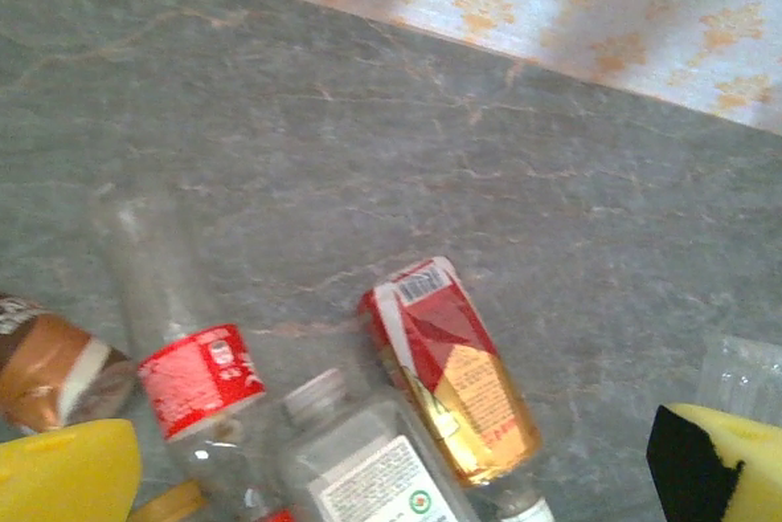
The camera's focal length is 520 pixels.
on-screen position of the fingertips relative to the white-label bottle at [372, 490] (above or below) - Above.
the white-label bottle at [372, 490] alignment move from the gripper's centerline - Left by 0.010 m; down by 0.184 m.
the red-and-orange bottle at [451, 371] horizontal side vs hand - Right.
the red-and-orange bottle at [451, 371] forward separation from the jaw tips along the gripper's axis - 0.183 m.
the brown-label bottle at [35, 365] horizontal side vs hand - Left.
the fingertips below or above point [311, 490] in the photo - Above.
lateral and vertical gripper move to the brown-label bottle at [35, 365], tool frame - Left by 0.185 m; down by 0.103 m.
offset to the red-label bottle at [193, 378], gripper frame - Left by 0.108 m; down by 0.120 m; forward by 0.152 m.
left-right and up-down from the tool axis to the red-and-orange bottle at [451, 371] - Right by 0.037 m; down by 0.139 m.
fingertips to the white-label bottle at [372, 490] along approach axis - 0.133 m.
